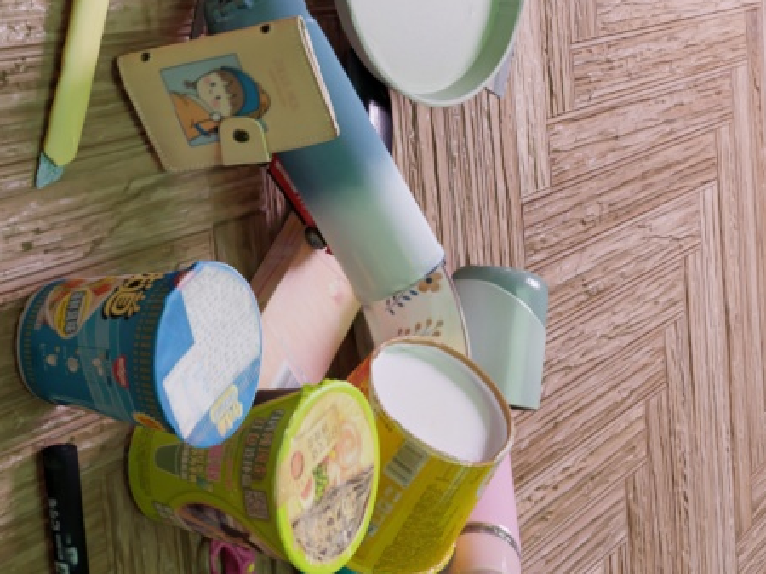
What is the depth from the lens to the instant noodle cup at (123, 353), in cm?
85.3
